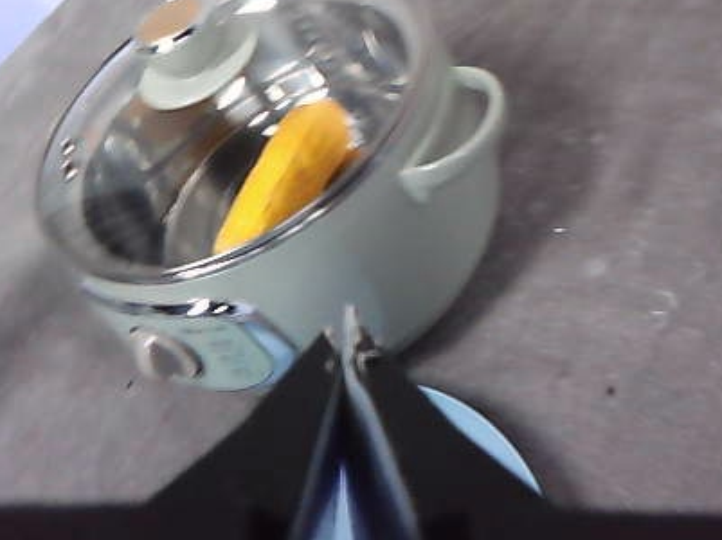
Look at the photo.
With the camera unmoved, the horizontal direction the lid must move in to be centred is right.
The corn lies, in relation to the lid, on the right side of it in the image.
